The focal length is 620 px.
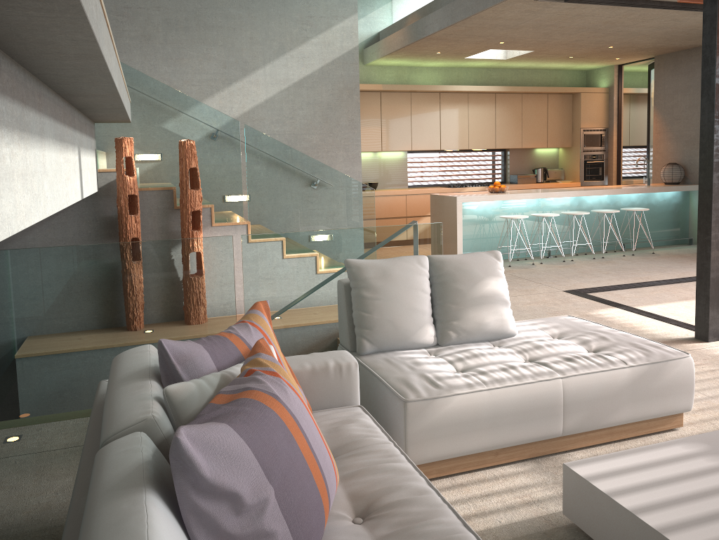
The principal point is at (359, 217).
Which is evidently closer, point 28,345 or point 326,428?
point 326,428

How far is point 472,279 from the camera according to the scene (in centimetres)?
344

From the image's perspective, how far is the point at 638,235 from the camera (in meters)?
9.20

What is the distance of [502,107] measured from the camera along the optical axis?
35.0 feet

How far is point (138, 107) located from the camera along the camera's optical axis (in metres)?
5.44

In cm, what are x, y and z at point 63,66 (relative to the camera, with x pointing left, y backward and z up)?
(108, -226, 55)

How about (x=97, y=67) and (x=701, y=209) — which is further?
(x=701, y=209)

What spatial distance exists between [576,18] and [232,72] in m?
3.97

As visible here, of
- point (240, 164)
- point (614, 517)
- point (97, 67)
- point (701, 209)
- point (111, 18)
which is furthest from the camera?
point (111, 18)

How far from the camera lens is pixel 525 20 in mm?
7154

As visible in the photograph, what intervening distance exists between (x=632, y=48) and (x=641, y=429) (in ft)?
24.9

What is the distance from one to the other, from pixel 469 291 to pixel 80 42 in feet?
7.61

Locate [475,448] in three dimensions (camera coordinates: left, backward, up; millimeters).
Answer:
(-510, -2725, -1010)

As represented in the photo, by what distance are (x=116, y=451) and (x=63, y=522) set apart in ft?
4.48

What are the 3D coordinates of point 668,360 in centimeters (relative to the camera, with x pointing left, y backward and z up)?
(-152, -305, -70)

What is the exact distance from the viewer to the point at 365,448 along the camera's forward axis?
2.17 meters

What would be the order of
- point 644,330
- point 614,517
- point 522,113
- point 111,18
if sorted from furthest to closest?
point 522,113, point 111,18, point 644,330, point 614,517

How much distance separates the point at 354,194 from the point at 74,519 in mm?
4816

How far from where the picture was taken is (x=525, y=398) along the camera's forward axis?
2.78m

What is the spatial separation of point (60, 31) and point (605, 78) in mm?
10999

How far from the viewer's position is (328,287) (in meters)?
3.91

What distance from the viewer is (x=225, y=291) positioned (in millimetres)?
3703

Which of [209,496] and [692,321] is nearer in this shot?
[209,496]
